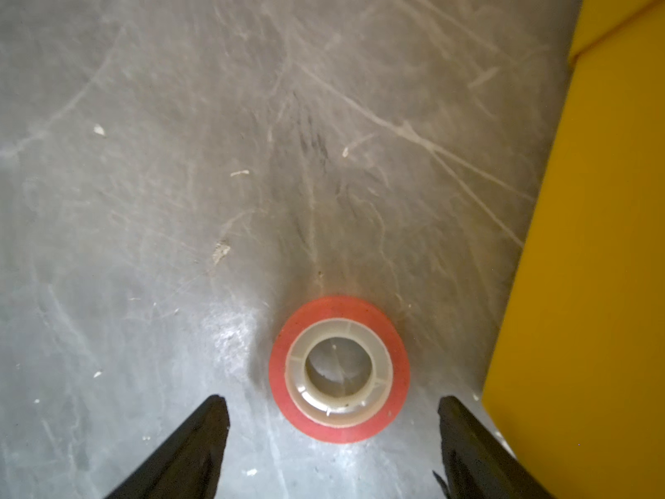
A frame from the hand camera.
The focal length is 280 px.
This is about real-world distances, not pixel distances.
* **Distance (the spot at (82, 343), the spot at (321, 290)):** 0.098 metres
* **depth at the spot at (82, 343):** 0.109 metres
* **the spot at (321, 290) depth:** 0.105 metres
* **true distance the spot at (29, 339) to the spot at (439, 28):** 0.187 metres
* **3D distance between the spot at (351, 180) and the spot at (50, 48):** 0.114 metres
* **camera-to-spot at (50, 48) distance:** 0.096 metres
* **range to the spot at (351, 180):** 0.100 metres
